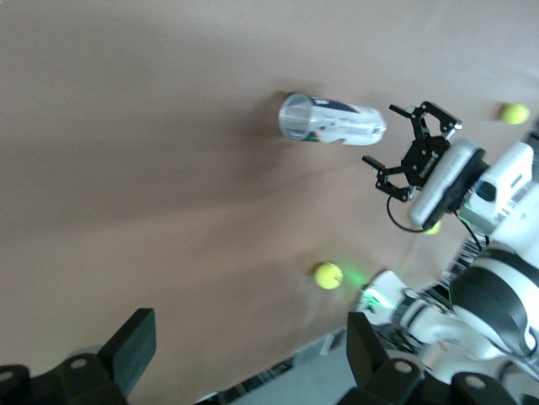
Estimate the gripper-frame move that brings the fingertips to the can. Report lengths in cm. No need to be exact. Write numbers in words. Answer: Right: seven centimetres, up: seventeen centimetres, forward: thirty-six centimetres
